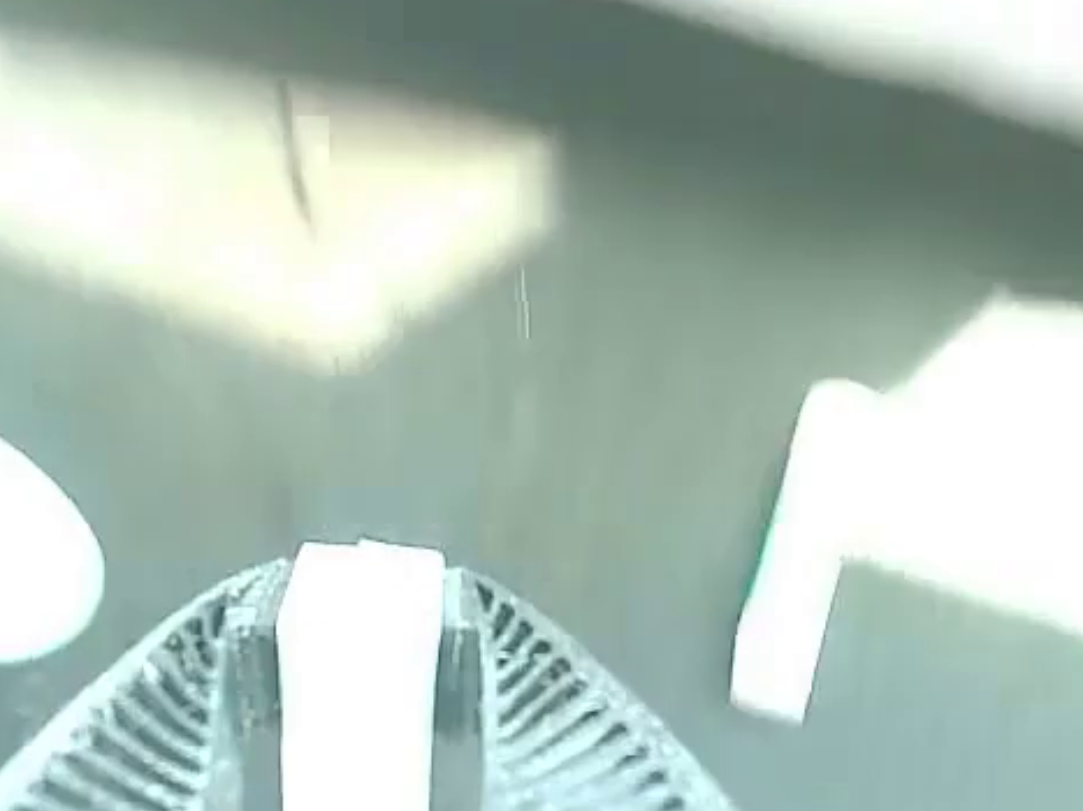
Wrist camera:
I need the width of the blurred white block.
around 2.2cm
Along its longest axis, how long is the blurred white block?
around 10.4cm
